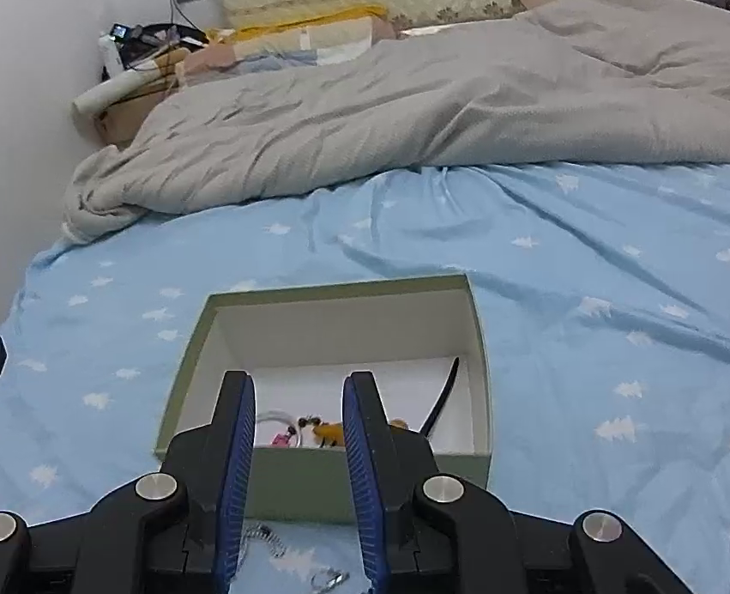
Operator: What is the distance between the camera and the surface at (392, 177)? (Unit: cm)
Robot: 81.5
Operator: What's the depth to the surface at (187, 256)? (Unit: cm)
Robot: 75.2
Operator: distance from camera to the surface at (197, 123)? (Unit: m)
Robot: 1.034
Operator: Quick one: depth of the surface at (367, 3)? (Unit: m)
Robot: 1.623
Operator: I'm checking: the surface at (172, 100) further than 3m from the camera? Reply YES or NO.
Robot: NO
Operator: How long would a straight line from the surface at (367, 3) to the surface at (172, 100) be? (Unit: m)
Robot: 0.807
